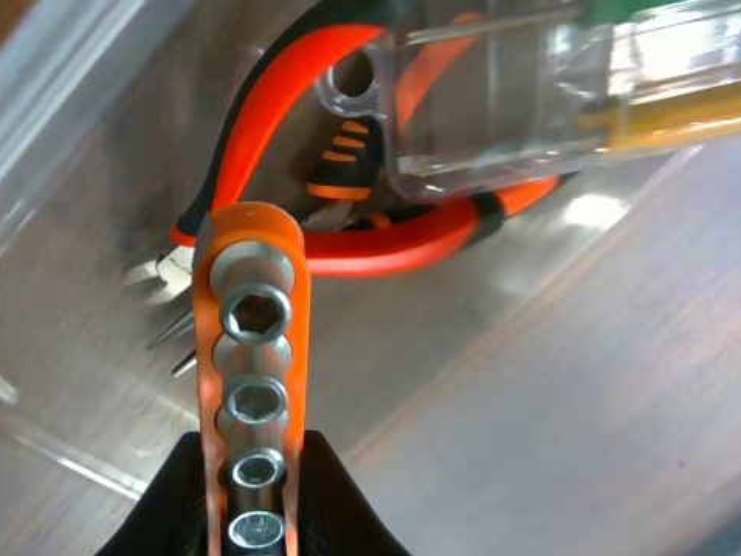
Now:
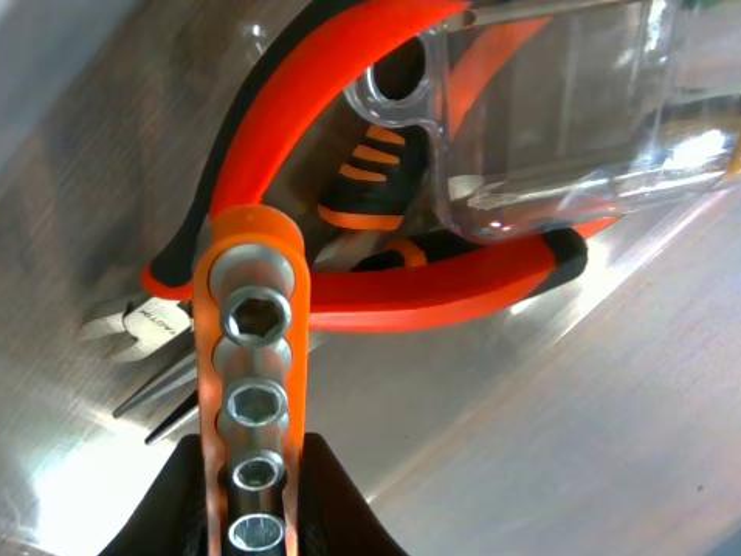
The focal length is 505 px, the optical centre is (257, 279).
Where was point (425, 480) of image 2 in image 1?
[411, 433]
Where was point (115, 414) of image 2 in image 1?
[149, 347]
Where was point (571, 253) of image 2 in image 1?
[491, 212]
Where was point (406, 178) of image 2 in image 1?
[370, 158]
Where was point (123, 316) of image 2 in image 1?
[156, 263]
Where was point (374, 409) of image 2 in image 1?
[362, 362]
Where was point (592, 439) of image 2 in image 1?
[567, 405]
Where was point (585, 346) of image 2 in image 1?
[550, 315]
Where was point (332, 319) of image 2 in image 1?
[311, 264]
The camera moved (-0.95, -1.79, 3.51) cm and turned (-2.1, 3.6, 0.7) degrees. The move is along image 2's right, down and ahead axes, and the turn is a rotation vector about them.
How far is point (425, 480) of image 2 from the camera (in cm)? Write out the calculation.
In image 1: (411, 433)
Lens distortion: small
With the camera's turn undone = (411, 433) rotated by (2.1, -3.6, -0.7) degrees = (377, 409)
Shift in y = 409 - 480 = -71 px
Pixels from centre = 409 - 279 = 130 px
Depth = (focal length * move down - pixels from centre * move ahead) / shift = (505 * (-1.79) - 130 * 3.51) / (-71) = (-903.95 - 456.3) / (-71) = -1360.25 / (-71) = 19.2 cm
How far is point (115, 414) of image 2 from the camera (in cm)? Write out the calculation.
In image 1: (149, 347)
Lens distortion: small
With the camera's turn undone = (149, 347) rotated by (2.1, -3.6, -0.7) degrees = (117, 331)
Shift in y = 331 - 414 = -83 px
Pixels from centre = 331 - 279 = 52 px
Depth = (focal length * move down - pixels from centre * move ahead) / shift = (505 * (-1.79) - 52 * 3.51) / (-83) = (-903.95 - 182.52) / (-83) = -1086.47 / (-83) = 13.1 cm
